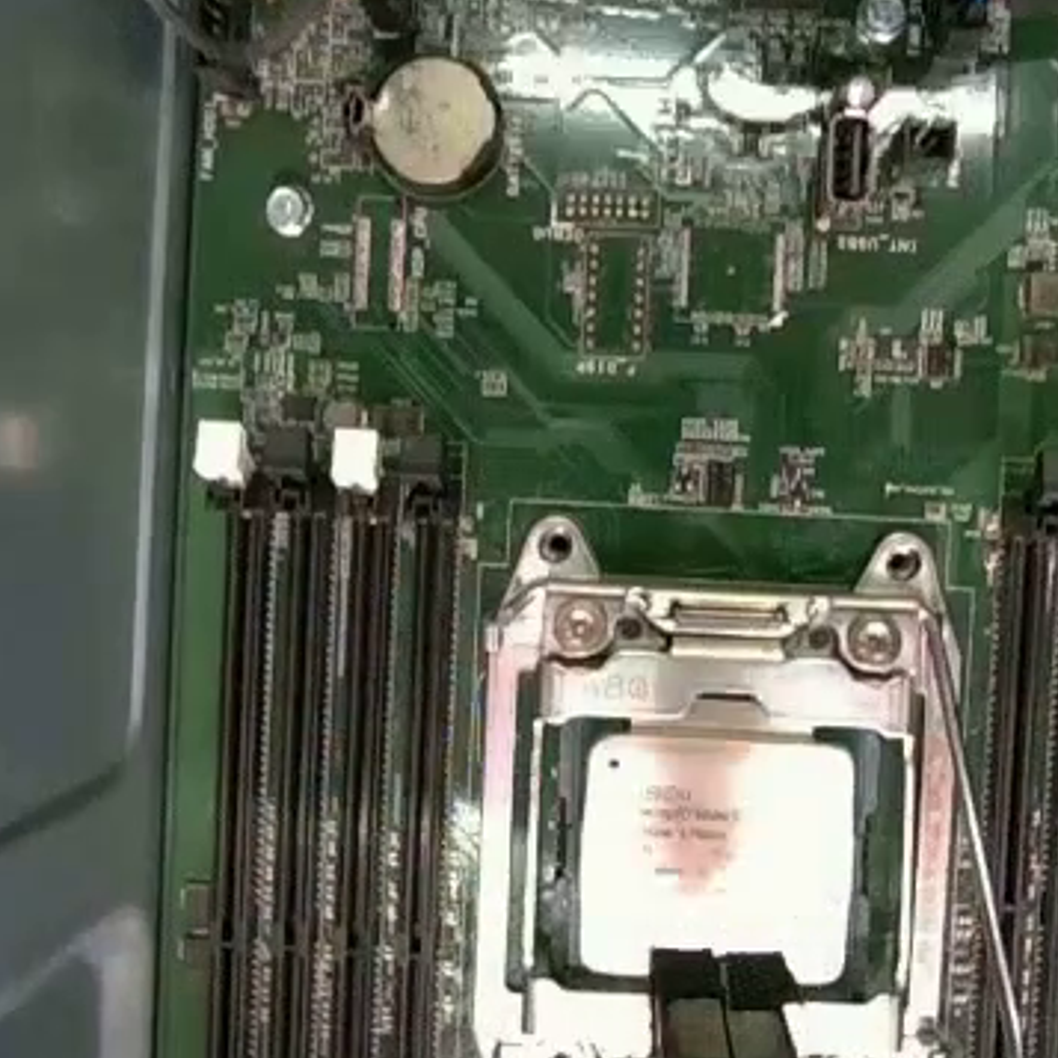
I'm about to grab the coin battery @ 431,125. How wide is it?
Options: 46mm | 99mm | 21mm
21mm
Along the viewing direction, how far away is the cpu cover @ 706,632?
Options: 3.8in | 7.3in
7.3in
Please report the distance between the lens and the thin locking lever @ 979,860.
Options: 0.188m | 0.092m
0.188m
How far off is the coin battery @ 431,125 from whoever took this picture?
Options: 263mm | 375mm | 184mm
184mm
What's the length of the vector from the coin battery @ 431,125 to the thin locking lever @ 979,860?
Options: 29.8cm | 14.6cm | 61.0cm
14.6cm
